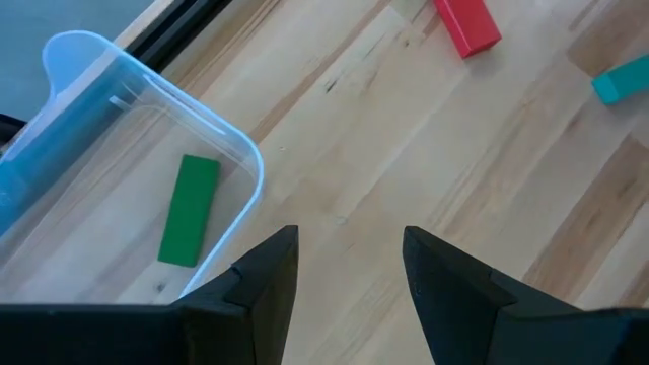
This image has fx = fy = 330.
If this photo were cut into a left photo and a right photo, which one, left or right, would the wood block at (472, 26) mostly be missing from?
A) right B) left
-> B
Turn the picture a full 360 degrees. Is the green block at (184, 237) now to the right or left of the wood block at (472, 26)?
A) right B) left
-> B
